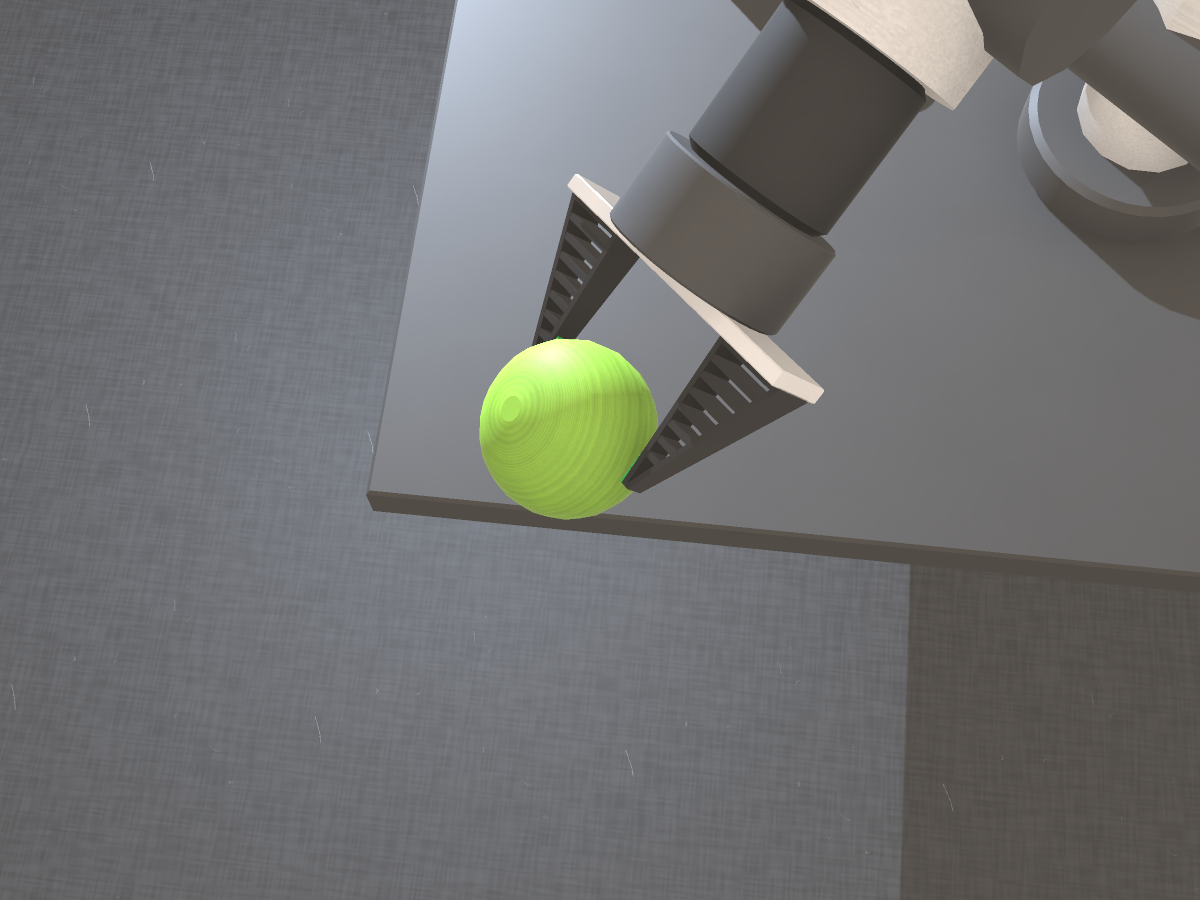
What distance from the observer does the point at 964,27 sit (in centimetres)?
44.2

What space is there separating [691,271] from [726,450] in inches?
13.72

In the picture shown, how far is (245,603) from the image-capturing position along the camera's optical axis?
1.76m

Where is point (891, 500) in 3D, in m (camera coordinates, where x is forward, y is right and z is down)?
(0.795, 0.158, 0.027)

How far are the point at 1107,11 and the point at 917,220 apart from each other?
1.285ft

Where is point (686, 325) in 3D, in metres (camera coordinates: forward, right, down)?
(0.836, 0.049, -0.071)

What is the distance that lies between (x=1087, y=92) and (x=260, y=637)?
1.22 metres

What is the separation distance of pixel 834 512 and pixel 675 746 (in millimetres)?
953

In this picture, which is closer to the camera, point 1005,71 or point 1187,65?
point 1187,65

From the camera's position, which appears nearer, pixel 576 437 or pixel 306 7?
pixel 576 437

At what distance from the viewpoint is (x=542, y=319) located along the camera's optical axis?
0.54m

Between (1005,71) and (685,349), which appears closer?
(685,349)

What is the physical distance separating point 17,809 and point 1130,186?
1.40 meters

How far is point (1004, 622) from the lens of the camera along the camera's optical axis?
1.74 m

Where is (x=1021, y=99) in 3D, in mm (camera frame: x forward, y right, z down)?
(892, 256, -213)

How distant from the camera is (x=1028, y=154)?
856mm

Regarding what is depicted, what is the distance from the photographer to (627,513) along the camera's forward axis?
0.79 m

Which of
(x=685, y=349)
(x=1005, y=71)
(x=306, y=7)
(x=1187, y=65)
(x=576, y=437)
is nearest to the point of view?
(x=576, y=437)

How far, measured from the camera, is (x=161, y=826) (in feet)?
5.46

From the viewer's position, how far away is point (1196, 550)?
0.78 metres

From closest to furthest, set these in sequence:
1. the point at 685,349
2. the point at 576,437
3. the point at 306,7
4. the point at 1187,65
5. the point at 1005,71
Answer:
the point at 576,437, the point at 1187,65, the point at 685,349, the point at 1005,71, the point at 306,7

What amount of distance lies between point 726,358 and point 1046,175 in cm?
44.1

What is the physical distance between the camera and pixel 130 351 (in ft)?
6.21
